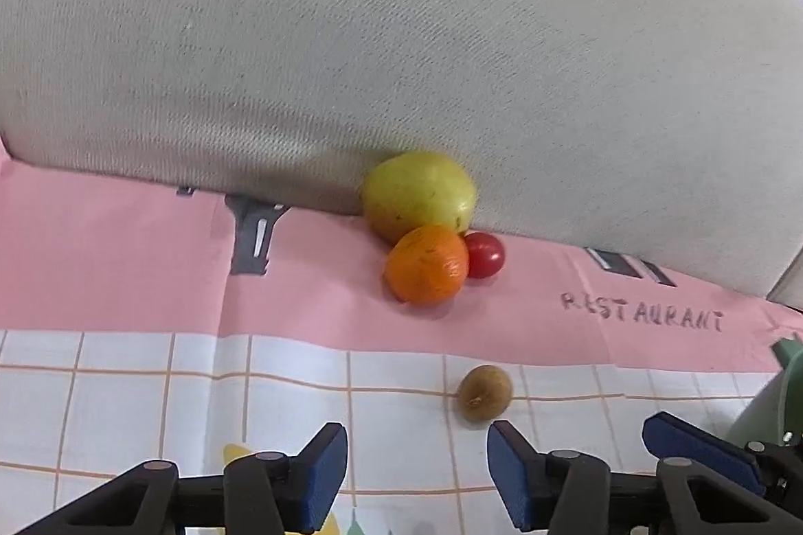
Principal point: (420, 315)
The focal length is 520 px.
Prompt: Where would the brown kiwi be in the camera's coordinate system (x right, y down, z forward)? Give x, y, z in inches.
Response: (1.2, 1.5, 9.5)

